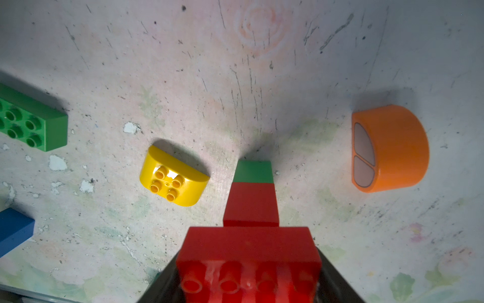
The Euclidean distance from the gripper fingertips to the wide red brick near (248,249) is 3.0 cm.
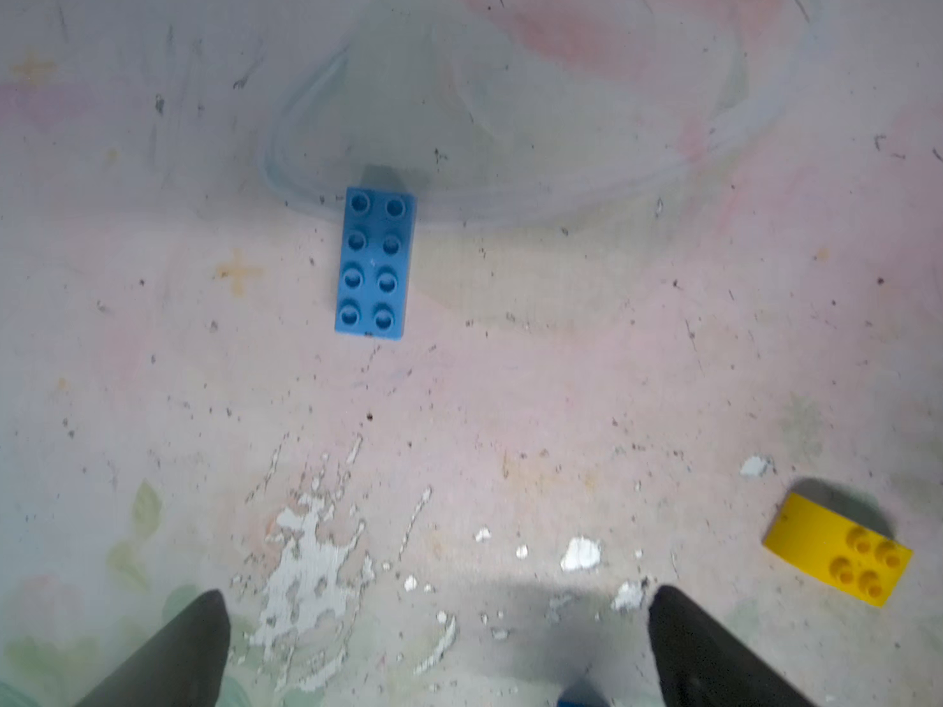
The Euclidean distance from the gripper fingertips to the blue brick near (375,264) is 14.2 cm.
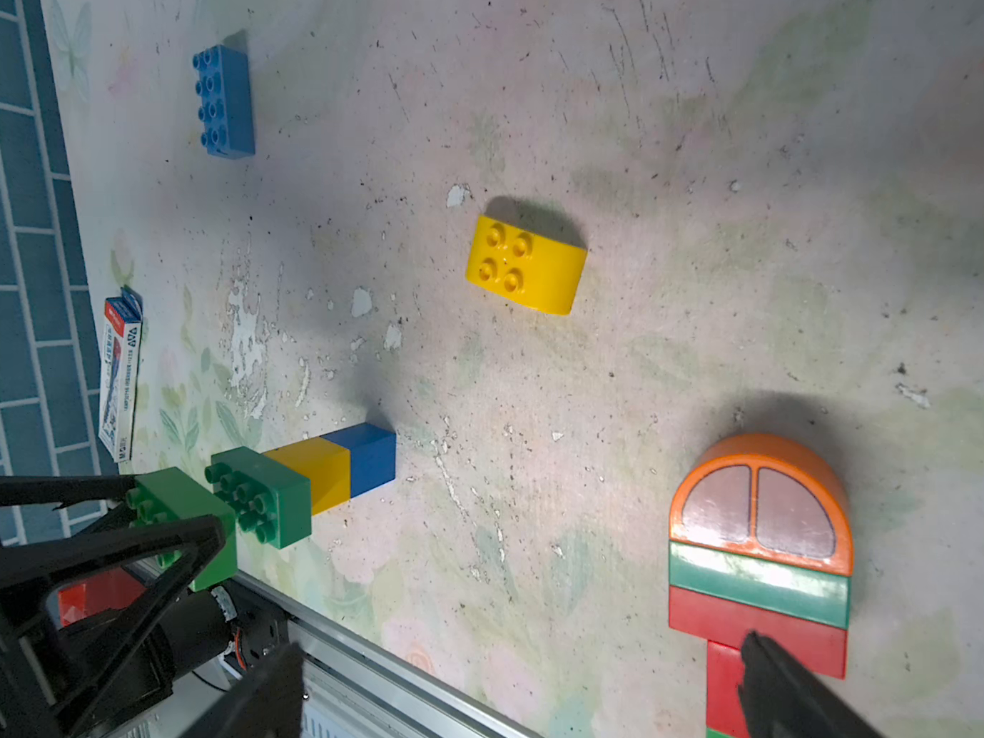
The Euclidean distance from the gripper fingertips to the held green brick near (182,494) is 20.3 cm.
